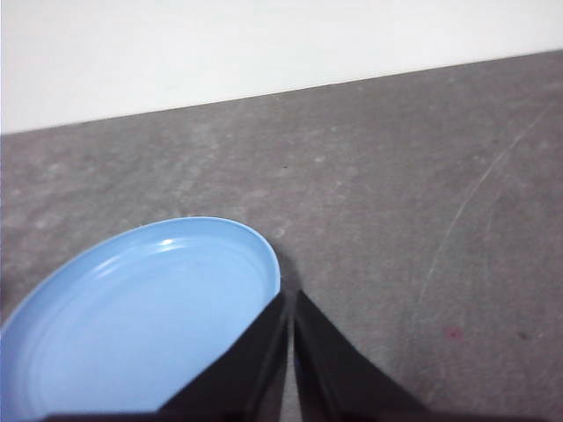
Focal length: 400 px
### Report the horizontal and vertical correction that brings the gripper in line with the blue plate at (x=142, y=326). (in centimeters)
Left by 10.8 cm, down by 11.3 cm

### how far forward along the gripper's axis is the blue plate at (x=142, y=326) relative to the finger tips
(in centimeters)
13.7 cm

